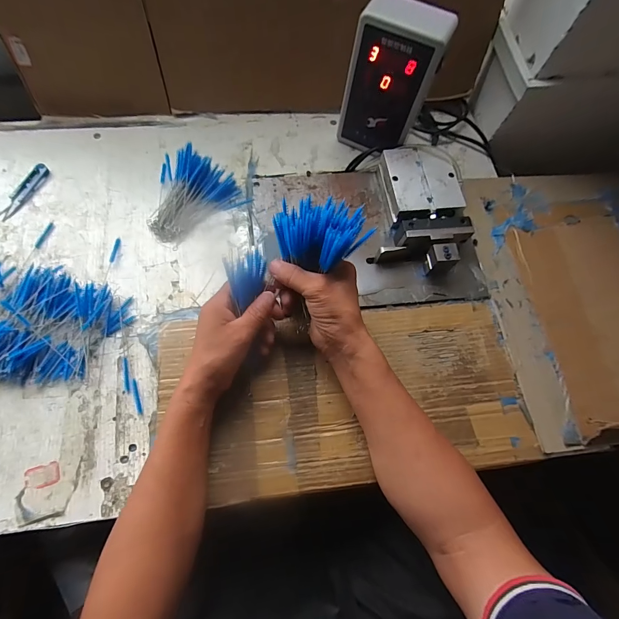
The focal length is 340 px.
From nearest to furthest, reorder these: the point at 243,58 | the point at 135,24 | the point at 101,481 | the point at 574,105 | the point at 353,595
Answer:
1. the point at 101,481
2. the point at 353,595
3. the point at 135,24
4. the point at 243,58
5. the point at 574,105

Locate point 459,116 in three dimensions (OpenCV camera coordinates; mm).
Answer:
(252, -326, 612)

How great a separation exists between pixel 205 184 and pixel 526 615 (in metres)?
0.576

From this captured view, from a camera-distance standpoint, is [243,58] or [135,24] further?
[243,58]

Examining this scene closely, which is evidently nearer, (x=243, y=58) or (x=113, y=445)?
(x=113, y=445)

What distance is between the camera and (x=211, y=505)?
355mm

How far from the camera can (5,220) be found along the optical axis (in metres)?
0.467

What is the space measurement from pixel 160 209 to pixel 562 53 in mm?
1043

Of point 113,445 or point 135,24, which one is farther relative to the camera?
point 135,24

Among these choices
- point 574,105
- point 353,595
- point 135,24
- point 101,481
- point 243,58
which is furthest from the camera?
point 574,105

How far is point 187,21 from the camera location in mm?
508

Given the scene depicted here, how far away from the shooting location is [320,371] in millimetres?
428

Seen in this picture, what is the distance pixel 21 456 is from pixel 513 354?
614 millimetres

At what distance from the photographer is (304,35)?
540mm

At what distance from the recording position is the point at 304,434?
0.397m

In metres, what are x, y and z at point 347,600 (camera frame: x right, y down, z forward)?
(0.046, 0.364, 0.413)

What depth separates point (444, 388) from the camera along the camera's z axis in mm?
439

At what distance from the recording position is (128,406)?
1.274 ft

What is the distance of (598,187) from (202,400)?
717mm

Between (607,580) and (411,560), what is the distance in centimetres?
59.3

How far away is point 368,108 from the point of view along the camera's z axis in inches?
20.47

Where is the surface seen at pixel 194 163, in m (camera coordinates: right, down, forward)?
(-0.170, -0.212, 0.494)

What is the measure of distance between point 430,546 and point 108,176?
25.54 inches
